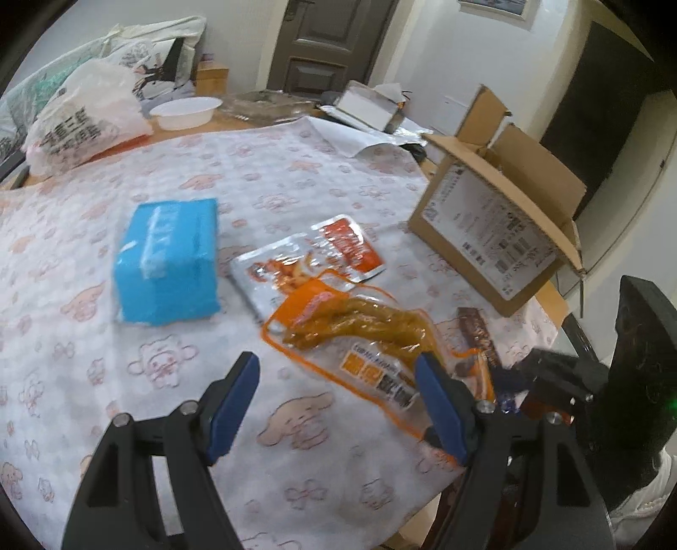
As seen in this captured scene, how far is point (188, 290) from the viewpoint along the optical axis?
0.137 meters

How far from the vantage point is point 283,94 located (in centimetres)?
45.7

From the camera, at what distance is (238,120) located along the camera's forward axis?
0.393 meters

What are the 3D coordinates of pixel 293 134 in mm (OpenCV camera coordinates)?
(-77, -266, 392)

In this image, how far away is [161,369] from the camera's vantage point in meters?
0.126

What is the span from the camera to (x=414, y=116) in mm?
1664

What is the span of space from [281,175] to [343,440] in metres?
0.284

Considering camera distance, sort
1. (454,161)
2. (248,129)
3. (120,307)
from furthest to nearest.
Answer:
1. (248,129)
2. (454,161)
3. (120,307)

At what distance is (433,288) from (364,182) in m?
0.179

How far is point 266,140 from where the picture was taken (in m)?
0.350

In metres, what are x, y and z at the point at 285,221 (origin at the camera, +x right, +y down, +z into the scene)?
(-0.049, -0.062, 0.238)

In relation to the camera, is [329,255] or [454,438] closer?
[454,438]

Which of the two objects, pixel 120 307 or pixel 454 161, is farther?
pixel 454 161

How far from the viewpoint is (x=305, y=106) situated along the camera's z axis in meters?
0.433

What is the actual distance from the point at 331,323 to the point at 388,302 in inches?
2.73

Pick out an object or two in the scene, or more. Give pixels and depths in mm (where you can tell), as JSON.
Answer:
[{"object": "chocolate bar", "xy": [475, 334], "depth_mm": 195}, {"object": "cardboard box", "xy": [495, 224], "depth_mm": 204}, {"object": "flat sauce packet", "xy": [308, 258], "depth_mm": 209}, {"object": "tissue pack", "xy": [167, 262], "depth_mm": 129}, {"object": "clear snack bag", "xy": [363, 338]}, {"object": "bowl", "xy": [186, 111], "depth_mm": 339}]

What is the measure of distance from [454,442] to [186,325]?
0.531 feet

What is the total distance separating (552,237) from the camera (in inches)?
4.74
